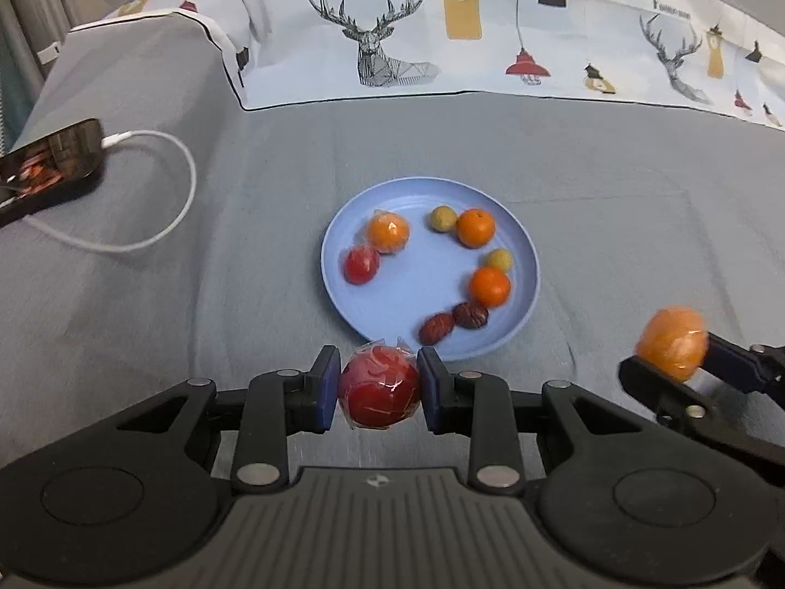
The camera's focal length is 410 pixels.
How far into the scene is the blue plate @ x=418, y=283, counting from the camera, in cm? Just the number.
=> 37.5
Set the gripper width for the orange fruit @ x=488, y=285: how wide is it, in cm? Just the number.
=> 3.7
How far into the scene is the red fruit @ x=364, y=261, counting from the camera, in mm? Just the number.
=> 359
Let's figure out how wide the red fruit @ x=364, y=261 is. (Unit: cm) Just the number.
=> 3.0
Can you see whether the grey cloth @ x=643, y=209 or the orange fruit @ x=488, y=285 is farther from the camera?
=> grey cloth
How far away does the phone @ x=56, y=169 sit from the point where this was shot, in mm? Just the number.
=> 219
